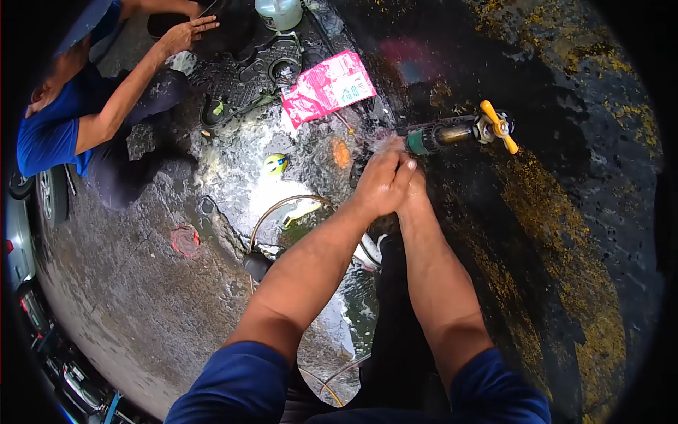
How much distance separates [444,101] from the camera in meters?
0.393

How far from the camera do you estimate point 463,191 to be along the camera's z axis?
0.503m

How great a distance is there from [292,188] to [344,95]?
0.392m

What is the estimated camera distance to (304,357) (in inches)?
45.68

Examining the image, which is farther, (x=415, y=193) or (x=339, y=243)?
(x=415, y=193)

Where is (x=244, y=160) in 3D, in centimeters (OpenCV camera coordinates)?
(-36.9, -23.4, 75.5)

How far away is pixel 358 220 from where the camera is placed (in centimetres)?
32.4

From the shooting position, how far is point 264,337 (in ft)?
0.680

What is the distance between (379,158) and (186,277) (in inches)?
43.19

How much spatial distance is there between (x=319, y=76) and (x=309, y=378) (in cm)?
177.1

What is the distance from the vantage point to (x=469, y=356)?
0.203 meters

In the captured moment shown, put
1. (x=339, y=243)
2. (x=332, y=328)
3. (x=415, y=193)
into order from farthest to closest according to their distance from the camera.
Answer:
(x=332, y=328), (x=415, y=193), (x=339, y=243)

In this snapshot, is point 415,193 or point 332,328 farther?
point 332,328

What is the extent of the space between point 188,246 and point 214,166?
41.4 cm

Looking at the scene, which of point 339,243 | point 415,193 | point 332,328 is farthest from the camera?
point 332,328

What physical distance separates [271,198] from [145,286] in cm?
105.6

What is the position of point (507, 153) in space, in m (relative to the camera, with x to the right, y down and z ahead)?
(0.290, -0.118, 0.281)

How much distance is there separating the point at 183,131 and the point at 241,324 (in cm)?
86.3

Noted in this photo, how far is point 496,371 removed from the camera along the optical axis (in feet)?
0.532

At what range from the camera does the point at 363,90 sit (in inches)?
24.74

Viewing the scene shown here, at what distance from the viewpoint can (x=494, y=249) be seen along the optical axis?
441mm

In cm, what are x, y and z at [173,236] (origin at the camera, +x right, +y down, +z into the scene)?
(-79.5, 6.9, 81.4)

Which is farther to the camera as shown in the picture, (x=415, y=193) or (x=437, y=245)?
(x=415, y=193)
